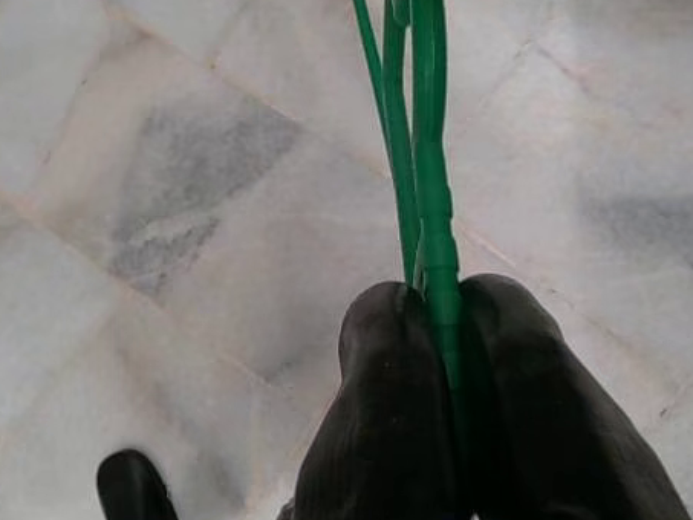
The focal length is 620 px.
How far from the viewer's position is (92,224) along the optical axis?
27.13 inches

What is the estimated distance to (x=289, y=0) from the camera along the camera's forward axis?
680mm

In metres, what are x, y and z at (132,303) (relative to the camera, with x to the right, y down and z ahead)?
(-0.236, 0.048, 0.672)

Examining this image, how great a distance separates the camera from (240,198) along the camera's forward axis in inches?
26.24

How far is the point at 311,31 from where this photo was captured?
673 mm

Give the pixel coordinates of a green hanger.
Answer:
(409, 152)

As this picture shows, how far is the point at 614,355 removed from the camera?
23.97 inches

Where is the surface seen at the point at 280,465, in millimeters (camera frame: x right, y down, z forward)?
(-69, 215, 632)

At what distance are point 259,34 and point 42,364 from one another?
1.446 ft

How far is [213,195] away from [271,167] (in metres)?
0.071

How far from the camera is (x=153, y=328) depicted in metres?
0.666

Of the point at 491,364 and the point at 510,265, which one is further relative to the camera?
the point at 510,265

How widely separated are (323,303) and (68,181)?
1.076ft

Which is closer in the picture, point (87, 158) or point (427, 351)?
point (427, 351)

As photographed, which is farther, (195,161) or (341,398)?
(195,161)

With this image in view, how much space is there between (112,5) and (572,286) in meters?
0.599

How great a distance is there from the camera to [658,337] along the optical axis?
1.985 ft

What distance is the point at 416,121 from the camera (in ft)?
0.302
